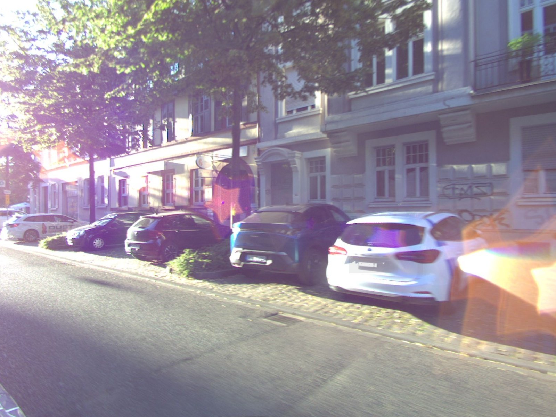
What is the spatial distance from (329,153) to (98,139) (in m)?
8.76

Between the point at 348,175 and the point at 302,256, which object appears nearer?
the point at 302,256

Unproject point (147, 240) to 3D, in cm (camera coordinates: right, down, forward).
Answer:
(-377, 92, 982)

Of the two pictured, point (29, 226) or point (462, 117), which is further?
point (29, 226)

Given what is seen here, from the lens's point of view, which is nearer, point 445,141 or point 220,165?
point 445,141

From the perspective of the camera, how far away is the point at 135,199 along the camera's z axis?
73.5ft

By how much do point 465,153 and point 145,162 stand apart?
58.3ft

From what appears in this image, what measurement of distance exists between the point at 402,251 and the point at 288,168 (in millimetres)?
10595

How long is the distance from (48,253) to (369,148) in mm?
12904

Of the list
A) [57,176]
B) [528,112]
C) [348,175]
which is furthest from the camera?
[57,176]

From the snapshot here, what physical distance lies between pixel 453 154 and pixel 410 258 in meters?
7.33

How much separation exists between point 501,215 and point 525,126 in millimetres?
2398

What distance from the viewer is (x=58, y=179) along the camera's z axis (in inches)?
1221

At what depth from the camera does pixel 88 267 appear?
1001cm

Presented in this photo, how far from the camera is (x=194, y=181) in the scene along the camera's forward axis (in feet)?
61.7

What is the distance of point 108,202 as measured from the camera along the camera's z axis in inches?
973

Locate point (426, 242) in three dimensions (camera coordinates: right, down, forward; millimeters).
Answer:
(1984, 442, 4757)

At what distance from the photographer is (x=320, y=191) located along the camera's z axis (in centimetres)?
1389

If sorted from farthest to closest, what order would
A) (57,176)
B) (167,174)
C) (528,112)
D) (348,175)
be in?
(57,176) → (167,174) → (348,175) → (528,112)

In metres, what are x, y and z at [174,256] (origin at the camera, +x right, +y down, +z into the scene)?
(-3.06, 1.40, 10.14)

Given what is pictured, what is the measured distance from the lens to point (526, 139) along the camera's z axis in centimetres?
982

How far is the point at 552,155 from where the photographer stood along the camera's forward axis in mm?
9481

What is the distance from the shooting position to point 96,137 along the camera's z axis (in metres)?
12.8
